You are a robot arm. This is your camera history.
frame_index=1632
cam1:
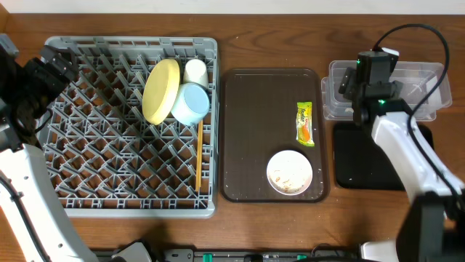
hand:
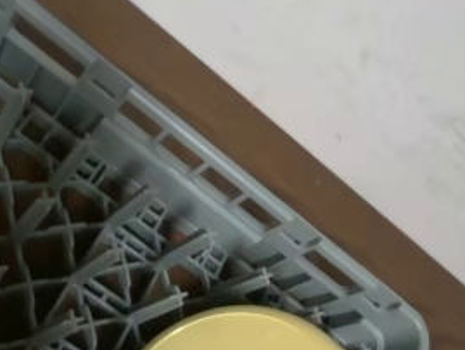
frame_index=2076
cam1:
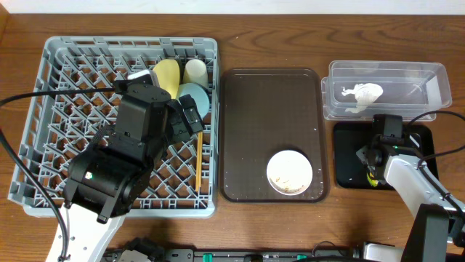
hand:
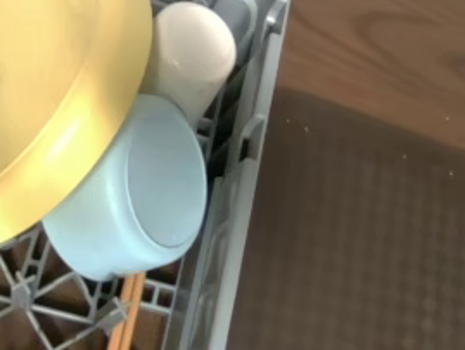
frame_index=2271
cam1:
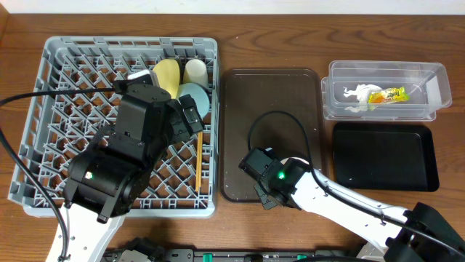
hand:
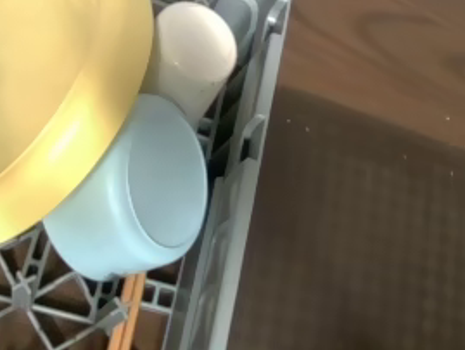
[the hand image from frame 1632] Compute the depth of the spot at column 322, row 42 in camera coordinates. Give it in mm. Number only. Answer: 529
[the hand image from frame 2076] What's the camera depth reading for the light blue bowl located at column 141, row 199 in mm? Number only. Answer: 307
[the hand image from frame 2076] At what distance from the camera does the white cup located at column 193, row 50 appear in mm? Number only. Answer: 349
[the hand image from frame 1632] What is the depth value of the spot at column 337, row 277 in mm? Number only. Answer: 482
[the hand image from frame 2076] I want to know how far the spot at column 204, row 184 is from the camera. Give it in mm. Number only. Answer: 357
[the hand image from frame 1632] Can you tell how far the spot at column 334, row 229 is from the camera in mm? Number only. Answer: 608
